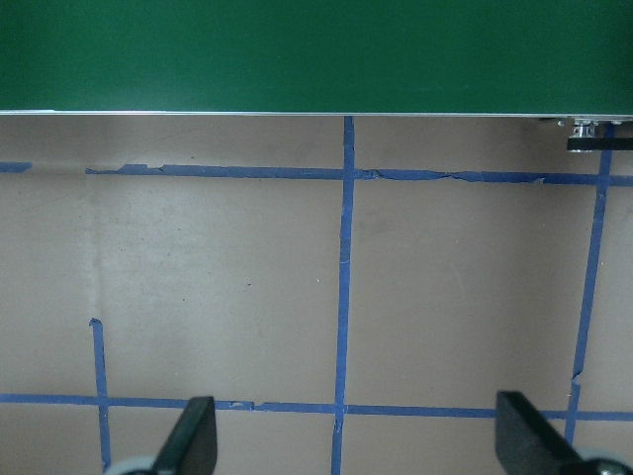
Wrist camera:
### How far into the scene is pixel 605,40, counting from the camera?
34.2 cm

### Camera distance of pixel 495,334?
45.9 cm

### Say the depth of pixel 612,61.
34.4 cm

